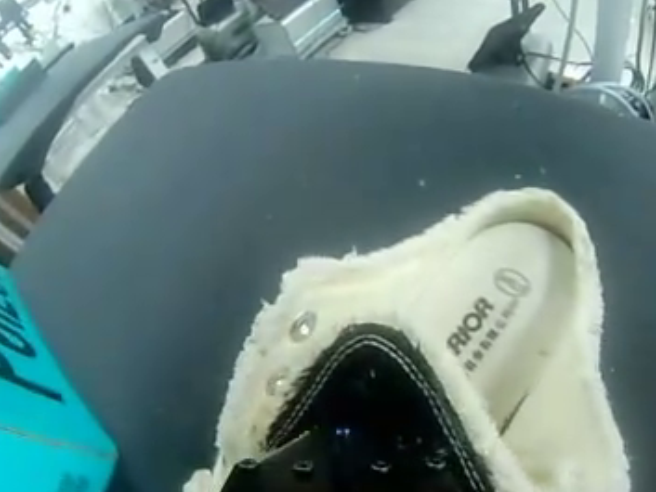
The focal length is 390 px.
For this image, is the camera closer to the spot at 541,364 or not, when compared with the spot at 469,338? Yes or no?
Yes.
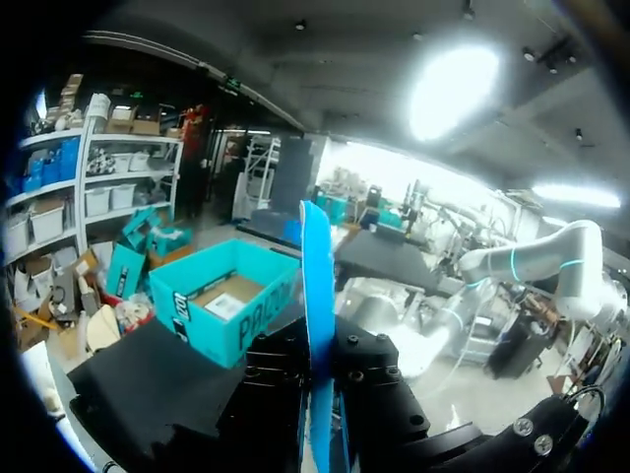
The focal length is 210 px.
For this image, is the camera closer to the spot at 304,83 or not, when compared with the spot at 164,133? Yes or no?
No.
